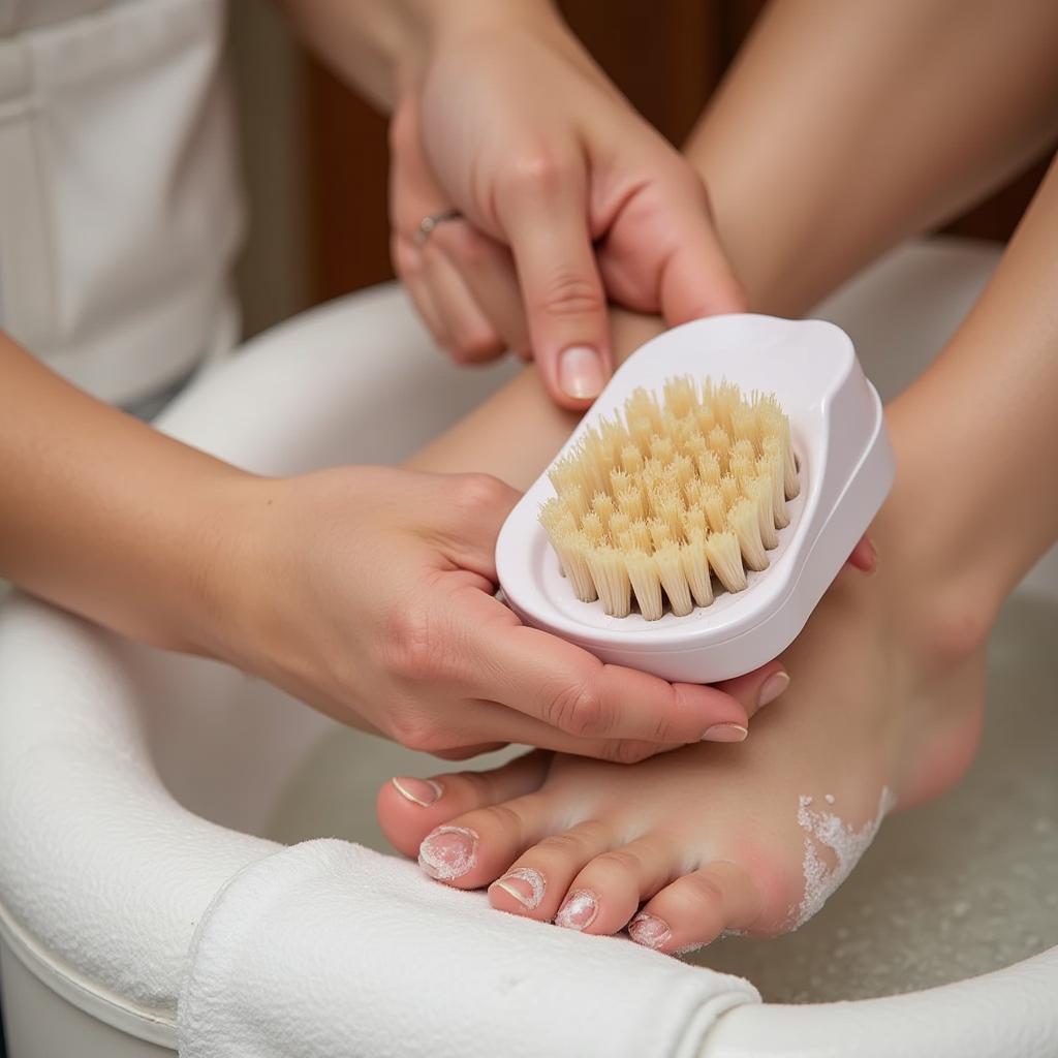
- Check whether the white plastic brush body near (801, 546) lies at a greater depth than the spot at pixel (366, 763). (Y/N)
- N
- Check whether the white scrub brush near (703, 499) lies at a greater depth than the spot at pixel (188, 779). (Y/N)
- N
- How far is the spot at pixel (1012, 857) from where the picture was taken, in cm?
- 73.4 cm
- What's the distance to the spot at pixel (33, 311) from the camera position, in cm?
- 83.3 cm
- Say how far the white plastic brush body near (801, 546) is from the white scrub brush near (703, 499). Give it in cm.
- 2.9 cm
